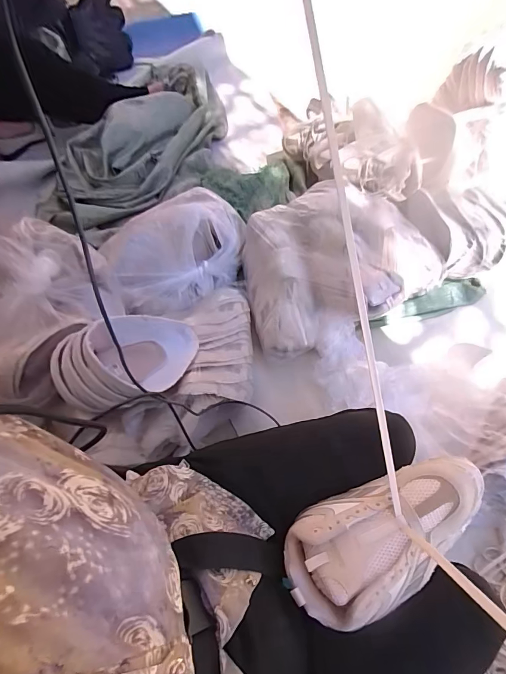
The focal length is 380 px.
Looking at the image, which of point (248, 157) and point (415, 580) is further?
point (248, 157)

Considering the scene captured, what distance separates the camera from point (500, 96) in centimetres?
100.7

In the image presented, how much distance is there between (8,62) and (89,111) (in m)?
0.226

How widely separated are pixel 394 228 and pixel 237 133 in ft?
2.716

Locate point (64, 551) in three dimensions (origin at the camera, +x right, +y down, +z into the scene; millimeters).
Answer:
(-87, 102, 172)

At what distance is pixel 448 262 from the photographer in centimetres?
96.6

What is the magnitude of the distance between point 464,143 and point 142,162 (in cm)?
93.1

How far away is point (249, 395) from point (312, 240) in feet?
1.301

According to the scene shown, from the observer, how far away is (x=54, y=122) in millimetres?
1486

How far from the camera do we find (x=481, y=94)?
105.9 centimetres

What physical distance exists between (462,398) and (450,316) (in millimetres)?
281

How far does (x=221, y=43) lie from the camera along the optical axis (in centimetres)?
185.1

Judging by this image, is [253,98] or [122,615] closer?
[122,615]

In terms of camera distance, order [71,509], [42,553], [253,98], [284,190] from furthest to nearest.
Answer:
[253,98]
[284,190]
[71,509]
[42,553]

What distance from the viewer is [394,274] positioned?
86.9cm

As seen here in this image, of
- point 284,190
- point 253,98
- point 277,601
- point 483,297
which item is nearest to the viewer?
point 277,601

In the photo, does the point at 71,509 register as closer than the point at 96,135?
Yes

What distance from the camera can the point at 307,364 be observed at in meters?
0.934

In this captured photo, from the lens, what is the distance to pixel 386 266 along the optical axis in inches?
35.31

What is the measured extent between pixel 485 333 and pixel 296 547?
83.7 cm

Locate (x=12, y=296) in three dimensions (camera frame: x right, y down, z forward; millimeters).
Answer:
(-477, -65, 858)

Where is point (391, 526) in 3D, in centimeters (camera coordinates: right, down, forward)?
(14.1, 19.2, 34.3)

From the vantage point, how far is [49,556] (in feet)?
0.550
